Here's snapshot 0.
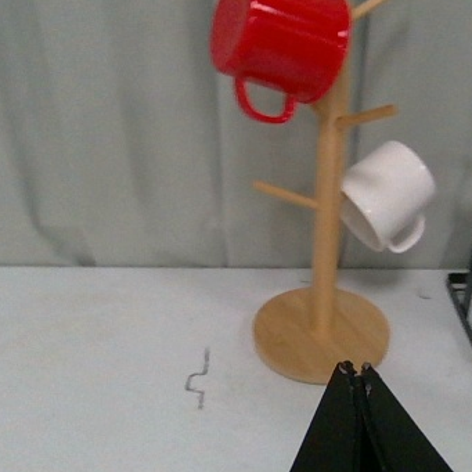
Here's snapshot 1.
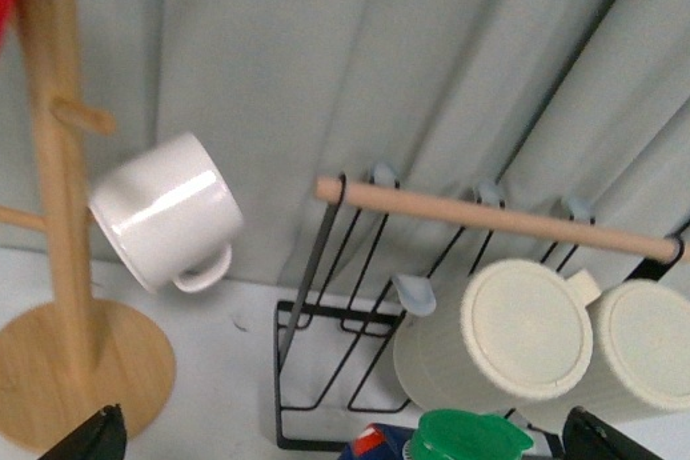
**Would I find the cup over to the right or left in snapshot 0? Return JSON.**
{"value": "right"}

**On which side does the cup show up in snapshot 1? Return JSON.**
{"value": "left"}

